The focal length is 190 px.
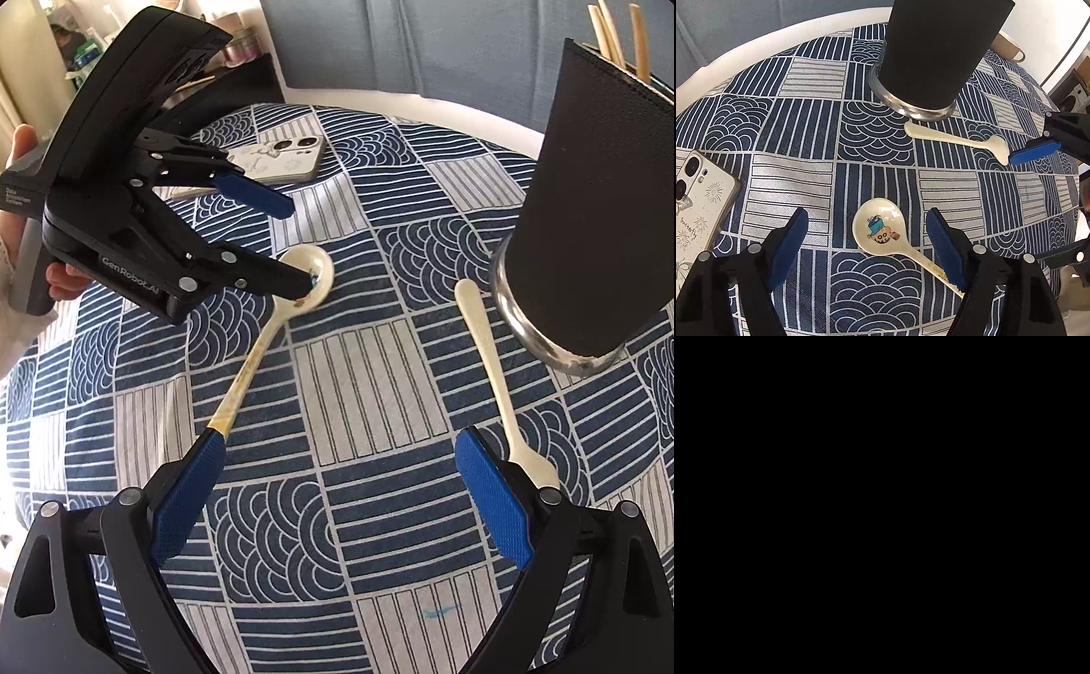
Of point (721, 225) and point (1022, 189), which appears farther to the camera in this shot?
point (1022, 189)

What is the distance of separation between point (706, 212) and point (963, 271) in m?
0.182

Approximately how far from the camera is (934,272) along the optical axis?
0.131 m

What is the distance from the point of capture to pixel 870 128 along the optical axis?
0.607 ft

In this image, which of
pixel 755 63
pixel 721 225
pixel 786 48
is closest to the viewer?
pixel 721 225

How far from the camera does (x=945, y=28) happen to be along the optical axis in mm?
115

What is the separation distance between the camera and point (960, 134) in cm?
21.4

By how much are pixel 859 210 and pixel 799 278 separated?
0.232 ft

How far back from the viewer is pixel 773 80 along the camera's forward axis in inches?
7.19

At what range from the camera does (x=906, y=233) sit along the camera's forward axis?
0.474 feet

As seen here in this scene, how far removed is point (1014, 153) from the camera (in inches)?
5.83

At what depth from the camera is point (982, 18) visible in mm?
98

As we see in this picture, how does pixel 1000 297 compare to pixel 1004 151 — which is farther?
pixel 1004 151

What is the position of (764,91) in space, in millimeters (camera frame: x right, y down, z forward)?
(-133, -86, 173)

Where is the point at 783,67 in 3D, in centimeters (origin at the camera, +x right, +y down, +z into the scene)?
(-12.4, -12.9, 19.4)

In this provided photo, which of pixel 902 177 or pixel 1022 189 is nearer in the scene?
pixel 902 177

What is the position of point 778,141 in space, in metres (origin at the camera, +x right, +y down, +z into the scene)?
(-0.094, -0.024, 0.154)

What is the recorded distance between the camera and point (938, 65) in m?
0.148

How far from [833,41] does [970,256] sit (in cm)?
30.7

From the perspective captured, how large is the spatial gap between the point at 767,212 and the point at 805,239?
37 mm

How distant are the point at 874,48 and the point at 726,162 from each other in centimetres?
25.3

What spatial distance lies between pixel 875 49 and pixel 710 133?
25.3cm

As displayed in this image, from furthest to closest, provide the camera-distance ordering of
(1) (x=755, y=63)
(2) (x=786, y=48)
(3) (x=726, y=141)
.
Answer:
(2) (x=786, y=48) > (1) (x=755, y=63) > (3) (x=726, y=141)
